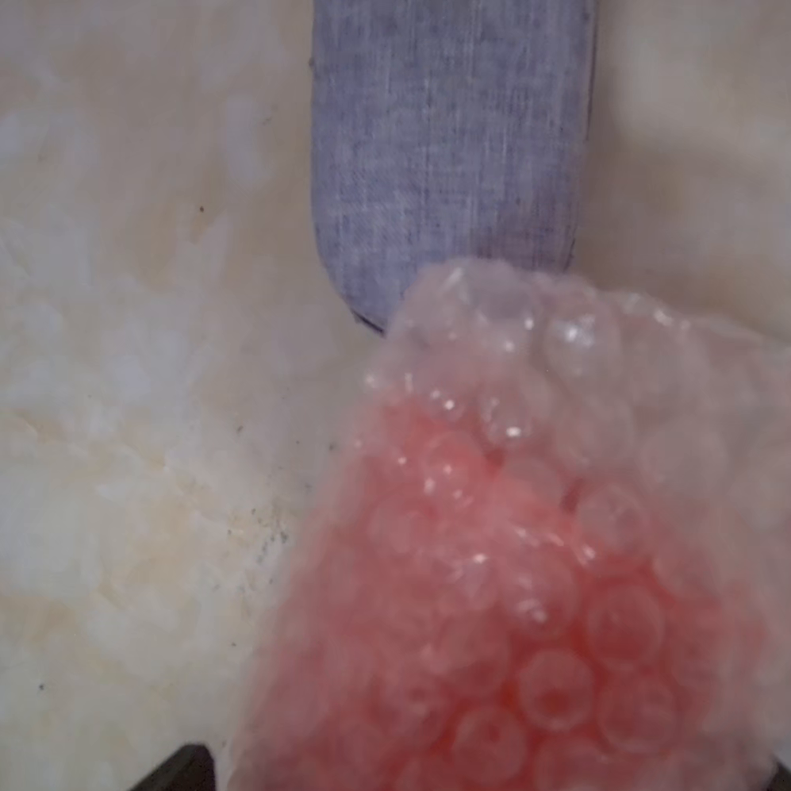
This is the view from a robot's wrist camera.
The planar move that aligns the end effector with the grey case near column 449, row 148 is 3 millimeters left and 94 millimeters up.
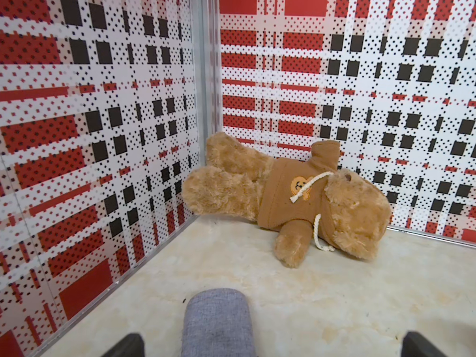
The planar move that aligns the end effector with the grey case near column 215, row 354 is 45 millimeters left and 117 millimeters down.
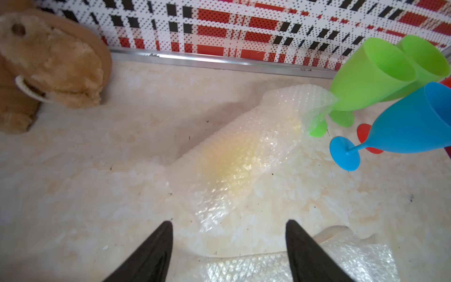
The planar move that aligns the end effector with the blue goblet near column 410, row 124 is 256 millimeters right and 6 millimeters up.
